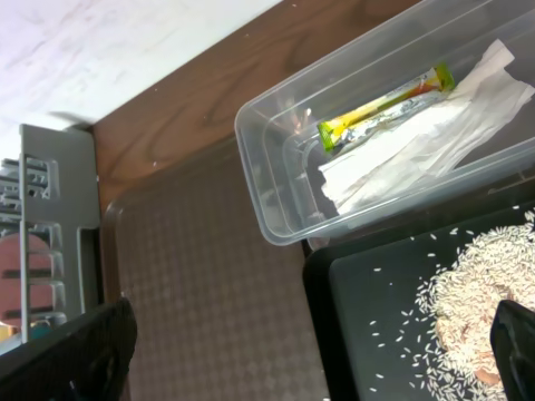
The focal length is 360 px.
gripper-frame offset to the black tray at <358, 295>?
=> 1.8 in right, 6.3 in down, 8.3 in forward
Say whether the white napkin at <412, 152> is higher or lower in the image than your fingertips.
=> Higher
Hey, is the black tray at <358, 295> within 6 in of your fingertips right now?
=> No
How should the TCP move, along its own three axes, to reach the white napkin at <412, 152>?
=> 3.8 in right, 1.2 in down, 10.1 in forward
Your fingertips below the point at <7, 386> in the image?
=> No
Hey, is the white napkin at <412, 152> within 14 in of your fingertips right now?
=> Yes
